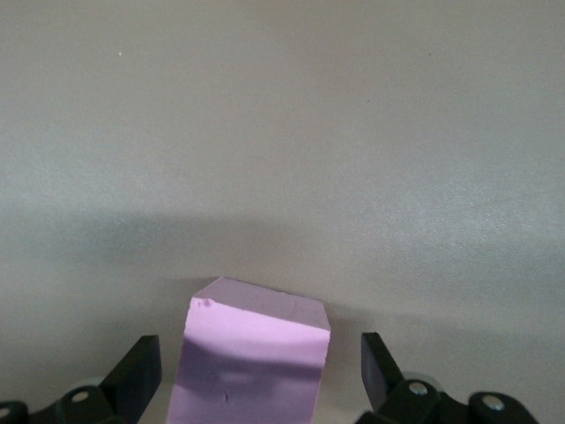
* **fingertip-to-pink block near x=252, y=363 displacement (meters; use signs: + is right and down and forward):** -0.003, 0.004, -0.016
